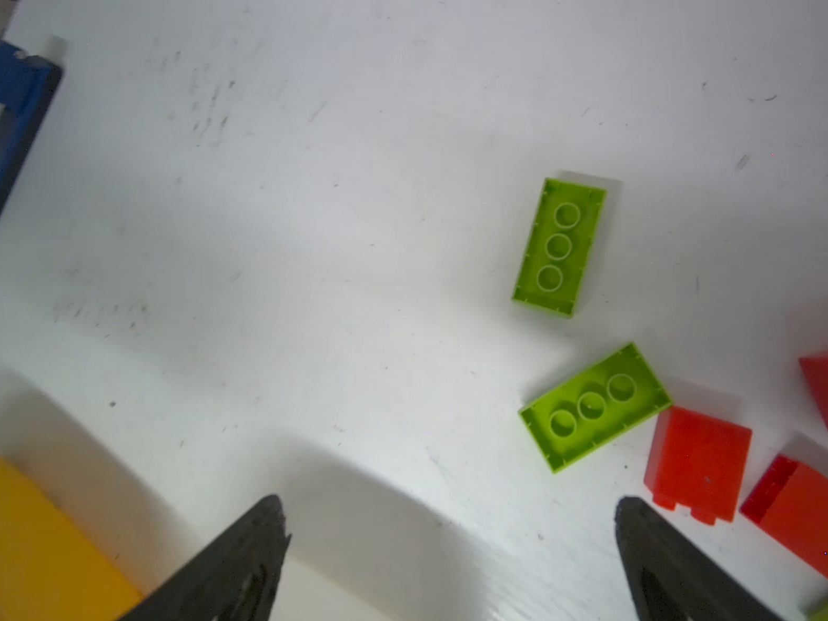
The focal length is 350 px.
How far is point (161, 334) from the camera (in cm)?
25.1
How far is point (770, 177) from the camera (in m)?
0.174
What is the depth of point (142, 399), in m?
0.249
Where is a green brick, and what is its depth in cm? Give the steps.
Position in the image: (614, 395)
Edges: (535, 440), (653, 373)
Size in pixels = √((653 - 535)² + (440 - 373)²) = 136 px
Real size ≈ 6.4 cm
Depth = focal length × real size / size in pixels = 350 × 6.4 / 136 = 16.5 cm
